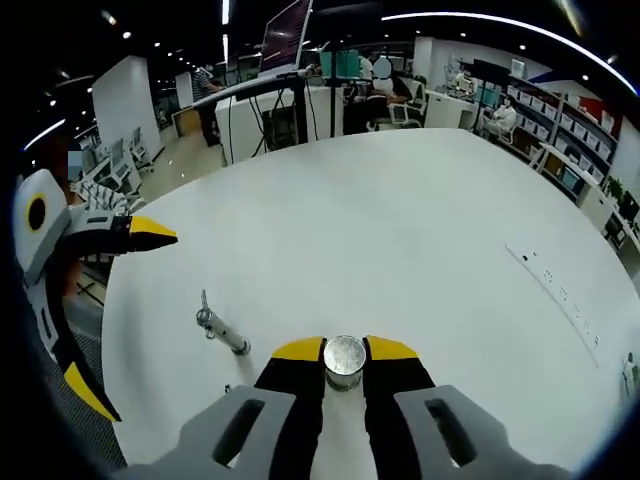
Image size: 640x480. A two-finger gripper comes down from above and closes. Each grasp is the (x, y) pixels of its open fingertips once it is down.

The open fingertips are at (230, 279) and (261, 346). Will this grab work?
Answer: No

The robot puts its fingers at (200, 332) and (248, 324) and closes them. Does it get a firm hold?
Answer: Yes

